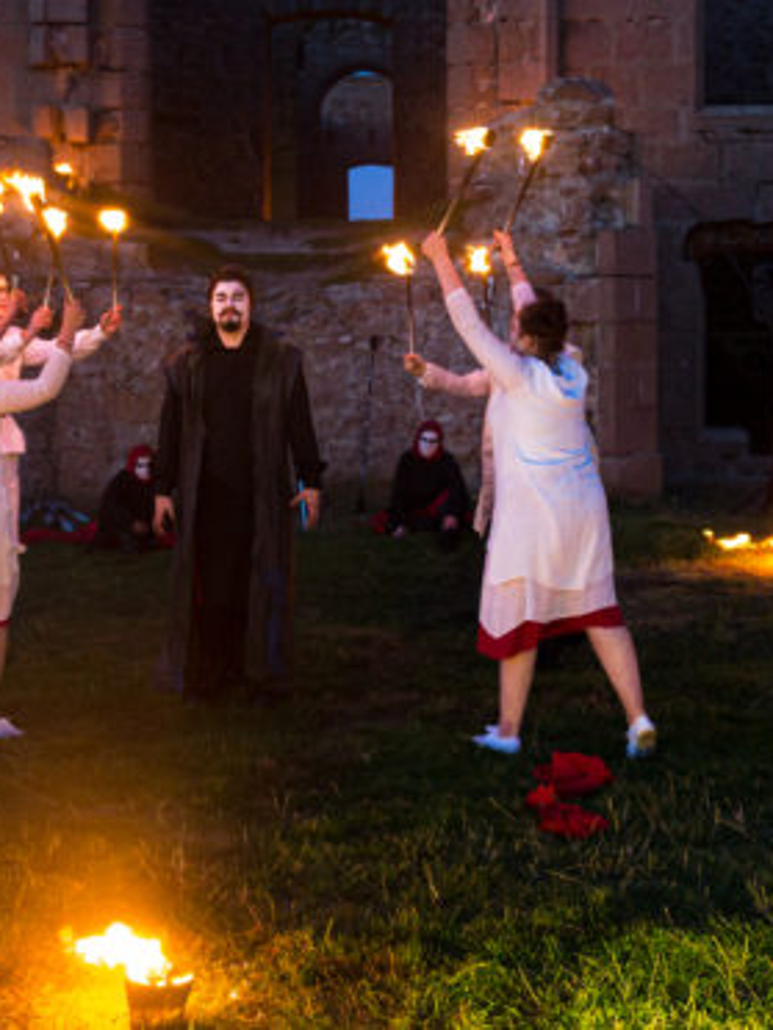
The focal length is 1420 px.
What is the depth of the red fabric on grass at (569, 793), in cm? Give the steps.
Edges: (569, 752), (569, 840)
True size ≈ 26.9 cm
Size in the image = 840 − 752 = 88 px
Depth = focal length × true size / size in the image = 1420 × 26.9 / 88 = 434.1 cm
